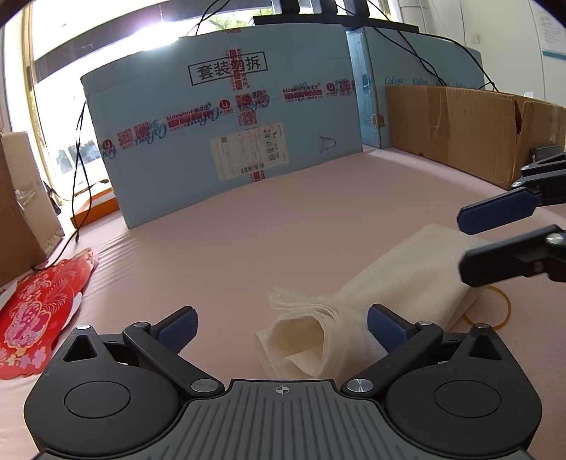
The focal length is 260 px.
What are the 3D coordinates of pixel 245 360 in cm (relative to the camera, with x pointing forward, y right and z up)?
(15.3, -2.4, -7.3)

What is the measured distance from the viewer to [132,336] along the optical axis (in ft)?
0.259

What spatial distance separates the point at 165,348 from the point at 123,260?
0.919 ft

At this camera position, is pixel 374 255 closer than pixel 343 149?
Yes

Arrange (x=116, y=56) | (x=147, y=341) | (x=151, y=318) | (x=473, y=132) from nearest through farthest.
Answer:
(x=147, y=341) → (x=151, y=318) → (x=473, y=132) → (x=116, y=56)

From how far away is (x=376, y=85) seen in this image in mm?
449

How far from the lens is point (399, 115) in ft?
1.487

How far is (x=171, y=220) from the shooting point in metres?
0.378

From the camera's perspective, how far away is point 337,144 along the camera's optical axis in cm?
47.7

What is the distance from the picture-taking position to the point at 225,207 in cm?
37.6

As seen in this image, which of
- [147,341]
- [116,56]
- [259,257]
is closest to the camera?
[147,341]

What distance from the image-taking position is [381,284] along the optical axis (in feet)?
0.504

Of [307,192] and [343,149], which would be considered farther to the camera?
[343,149]

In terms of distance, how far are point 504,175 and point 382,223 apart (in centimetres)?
22.3

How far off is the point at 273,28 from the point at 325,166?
0.271m

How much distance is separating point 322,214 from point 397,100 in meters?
0.340

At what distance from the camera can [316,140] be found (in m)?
0.458

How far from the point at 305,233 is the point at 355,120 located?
32.7 centimetres

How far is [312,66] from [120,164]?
1.195 ft

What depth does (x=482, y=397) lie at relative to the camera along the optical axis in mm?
42

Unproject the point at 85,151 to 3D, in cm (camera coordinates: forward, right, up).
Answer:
(207.2, -208.8, 97.6)

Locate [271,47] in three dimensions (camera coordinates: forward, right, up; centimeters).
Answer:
(35.2, -2.1, 32.9)

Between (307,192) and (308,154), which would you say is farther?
(308,154)
